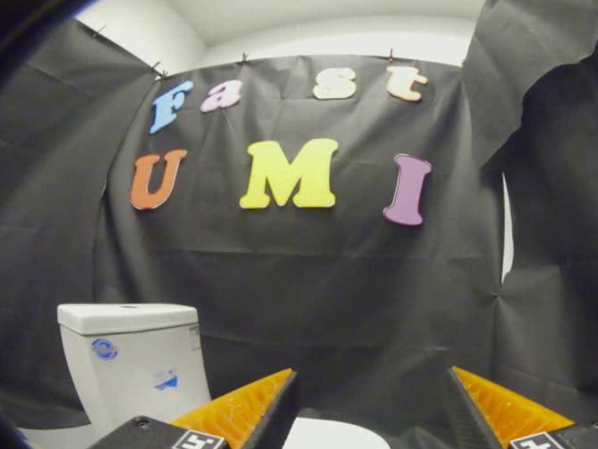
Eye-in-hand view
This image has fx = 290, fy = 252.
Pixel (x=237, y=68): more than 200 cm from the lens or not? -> Nope.
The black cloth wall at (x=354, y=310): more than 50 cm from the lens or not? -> Yep.
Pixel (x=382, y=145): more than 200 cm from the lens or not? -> Nope.
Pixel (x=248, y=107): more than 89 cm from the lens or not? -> Yep.
